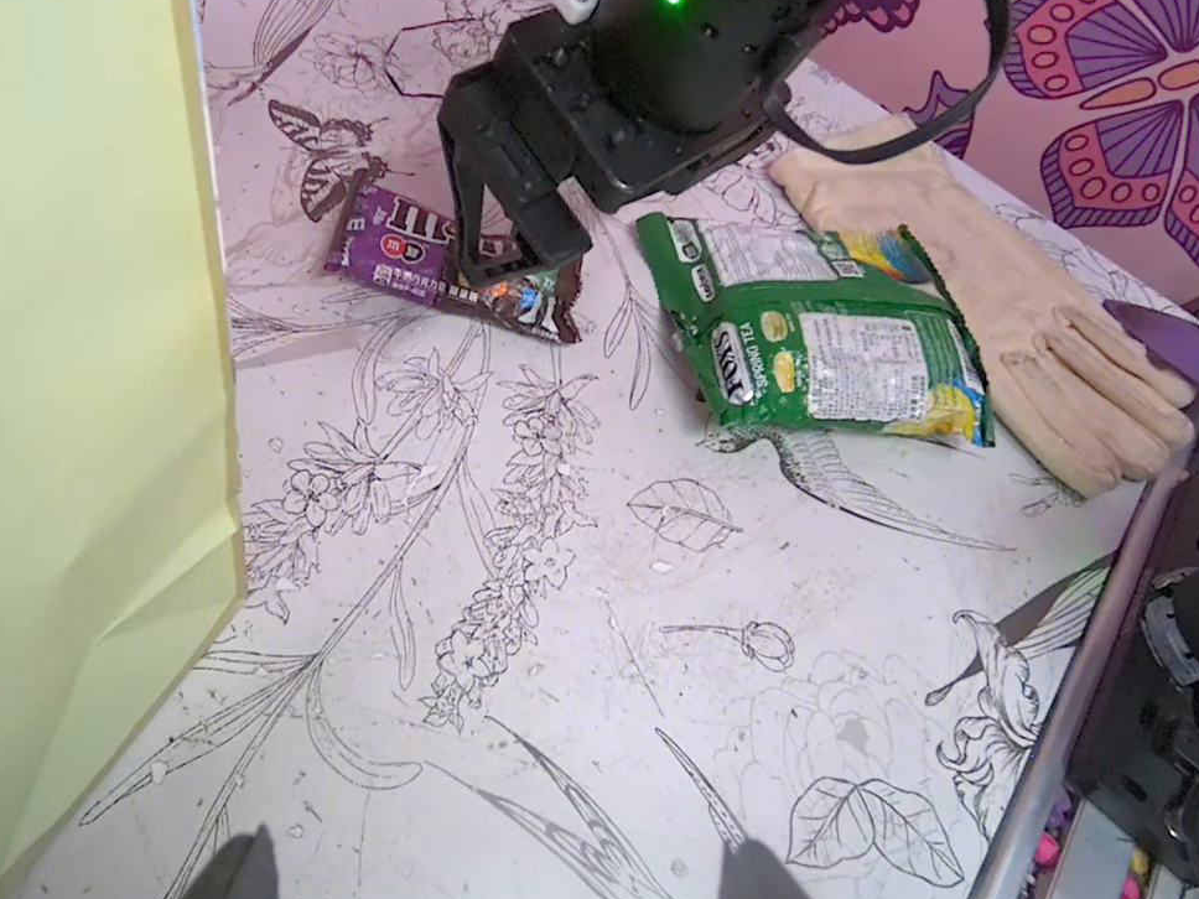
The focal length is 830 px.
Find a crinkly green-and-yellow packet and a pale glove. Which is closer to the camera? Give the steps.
Crinkly green-and-yellow packet: at (816, 343), depth ~ 38.5 cm
Pale glove: at (1080, 394), depth ~ 44.1 cm
Comparison: 38.5 < 44.1
Closer to the camera: crinkly green-and-yellow packet
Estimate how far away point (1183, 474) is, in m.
0.43
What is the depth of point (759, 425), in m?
0.38
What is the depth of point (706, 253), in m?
0.43
